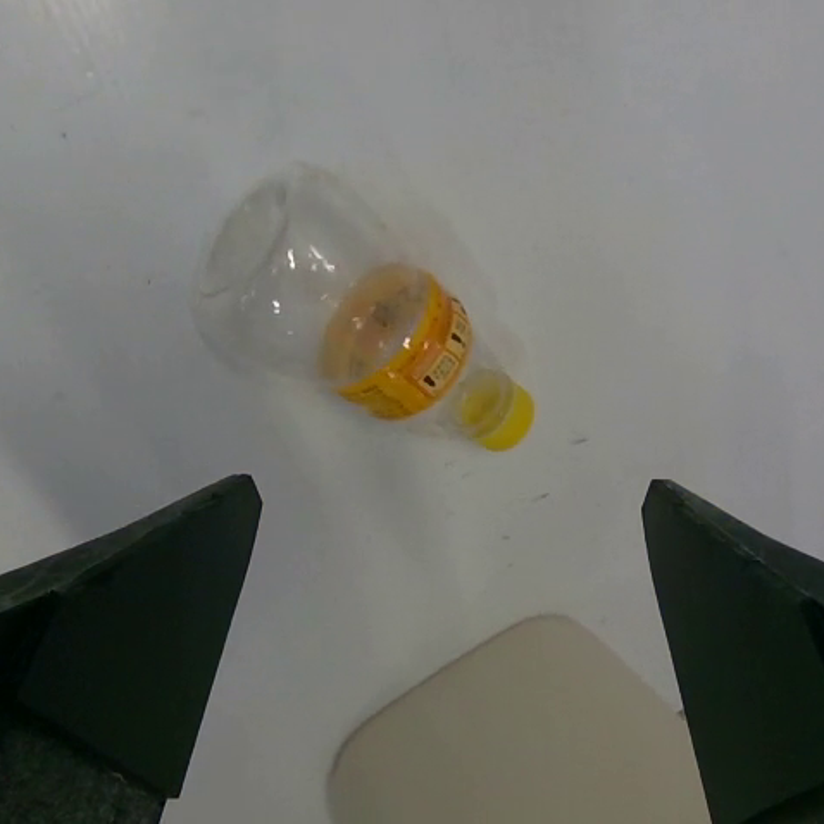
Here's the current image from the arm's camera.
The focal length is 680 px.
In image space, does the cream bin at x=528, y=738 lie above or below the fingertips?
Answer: below
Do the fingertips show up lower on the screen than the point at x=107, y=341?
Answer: yes
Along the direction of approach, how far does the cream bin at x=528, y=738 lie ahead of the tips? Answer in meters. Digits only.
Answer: 0.006
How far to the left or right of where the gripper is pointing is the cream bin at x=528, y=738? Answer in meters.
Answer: right: 0.032
